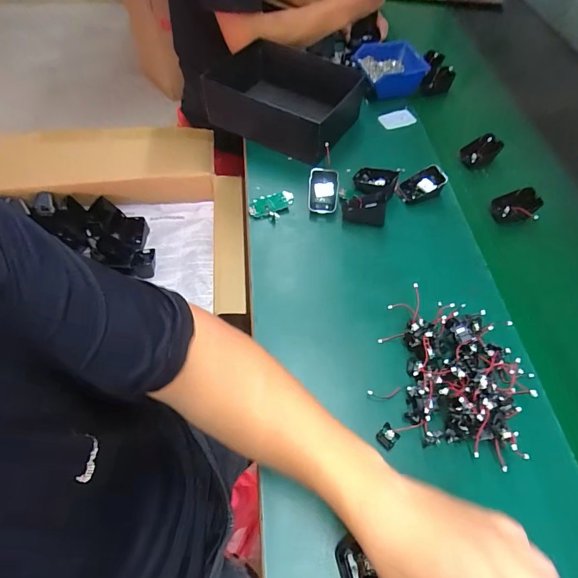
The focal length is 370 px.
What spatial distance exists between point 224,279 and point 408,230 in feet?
1.064

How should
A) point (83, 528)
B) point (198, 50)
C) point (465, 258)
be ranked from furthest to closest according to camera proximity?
1. point (198, 50)
2. point (465, 258)
3. point (83, 528)

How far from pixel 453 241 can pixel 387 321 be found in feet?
0.569

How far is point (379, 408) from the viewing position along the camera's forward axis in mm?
429

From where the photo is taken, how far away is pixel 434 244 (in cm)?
54.3

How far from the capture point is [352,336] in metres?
0.477

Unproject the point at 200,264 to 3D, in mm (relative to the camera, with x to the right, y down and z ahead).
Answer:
(-181, -51, 784)

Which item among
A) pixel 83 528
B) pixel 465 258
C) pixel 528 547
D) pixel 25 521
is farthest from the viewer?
pixel 465 258

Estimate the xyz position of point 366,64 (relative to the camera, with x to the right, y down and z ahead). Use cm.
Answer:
(15.9, -45.7, 74.4)

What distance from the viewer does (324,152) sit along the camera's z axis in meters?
0.648

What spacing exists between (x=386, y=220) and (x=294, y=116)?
0.219m

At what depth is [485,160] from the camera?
0.640m

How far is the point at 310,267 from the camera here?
527 mm

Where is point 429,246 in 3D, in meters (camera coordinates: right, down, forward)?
(0.213, -0.064, 0.543)

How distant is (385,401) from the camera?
0.432 meters

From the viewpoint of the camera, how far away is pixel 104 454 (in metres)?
0.306

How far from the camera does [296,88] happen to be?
738 mm

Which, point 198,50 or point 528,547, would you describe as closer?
point 528,547

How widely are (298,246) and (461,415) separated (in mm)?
309

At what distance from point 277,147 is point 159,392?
47.1cm

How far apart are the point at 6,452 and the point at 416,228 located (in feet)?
1.733

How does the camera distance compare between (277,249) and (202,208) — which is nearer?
(277,249)

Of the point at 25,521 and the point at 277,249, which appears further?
the point at 277,249
